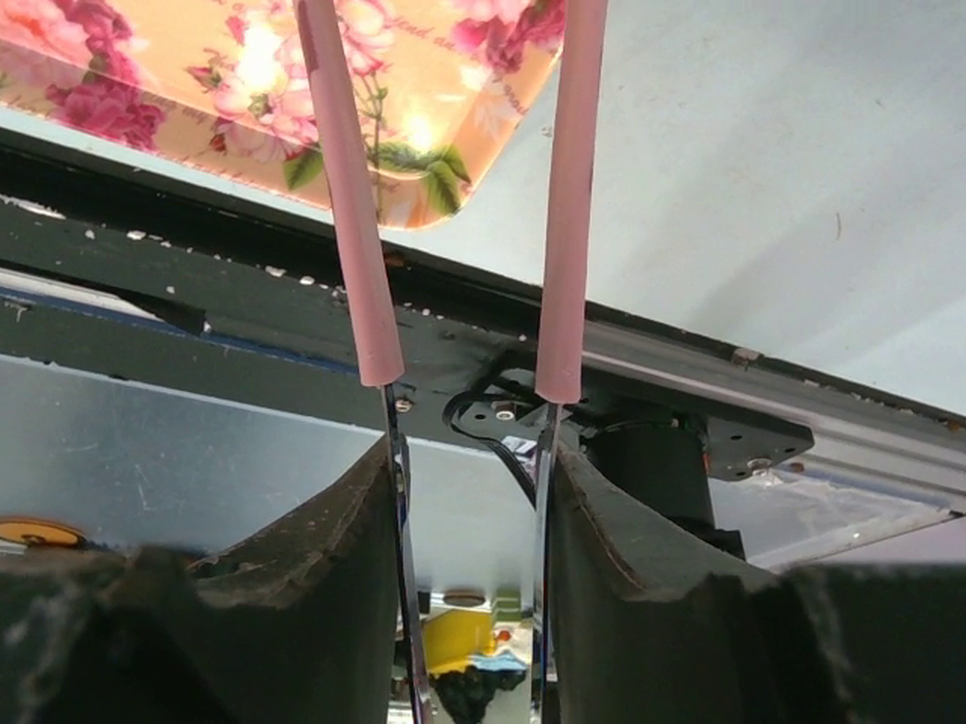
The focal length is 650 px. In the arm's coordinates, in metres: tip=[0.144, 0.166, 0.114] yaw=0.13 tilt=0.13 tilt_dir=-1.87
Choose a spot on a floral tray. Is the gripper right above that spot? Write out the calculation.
Floral tray: pixel (172, 76)
Going straight down, the gripper lands at: (486, 170)
Offset right in the picture ≈ -0.092 m
Offset up in the picture ≈ 0.022 m
Picture right, in the arm's axes = (cos(yaw), sin(yaw)) = (cos(0.13), sin(0.13)) = (0.992, 0.130)
Picture up, in the arm's axes = (-sin(yaw), cos(yaw)) = (-0.130, 0.992)
Move = offset right * picture right + offset up * picture up = -0.092 * (0.992, 0.130) + 0.022 * (-0.130, 0.992) = (-0.094, 0.010) m
New position = tip + move = (0.144, 0.166) + (-0.094, 0.010) = (0.050, 0.176) m
Length of the move = sqrt((-0.094)^2 + 0.010^2) = 0.095 m
Lined up (within 0.02 m)? 0.095 >= 0.02, so no
